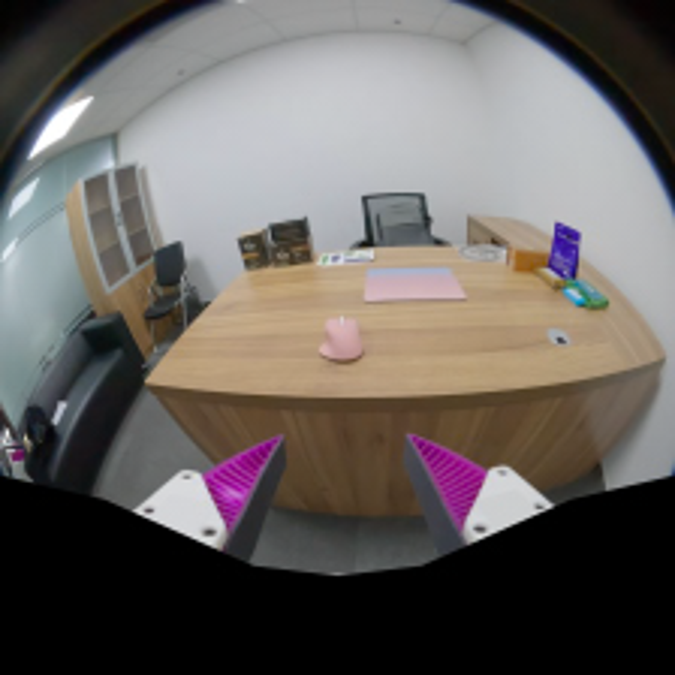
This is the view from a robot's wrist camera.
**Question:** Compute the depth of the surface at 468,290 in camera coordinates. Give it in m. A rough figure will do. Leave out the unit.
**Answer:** 0.63

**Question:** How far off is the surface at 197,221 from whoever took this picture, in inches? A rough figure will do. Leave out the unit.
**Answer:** 81

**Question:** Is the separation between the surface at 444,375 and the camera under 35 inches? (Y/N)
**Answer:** Y

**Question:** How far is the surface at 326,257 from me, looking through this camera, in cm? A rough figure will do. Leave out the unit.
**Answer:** 97

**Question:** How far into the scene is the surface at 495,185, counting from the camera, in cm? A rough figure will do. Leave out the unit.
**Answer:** 157

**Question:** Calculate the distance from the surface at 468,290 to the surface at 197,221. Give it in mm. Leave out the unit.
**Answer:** 2414

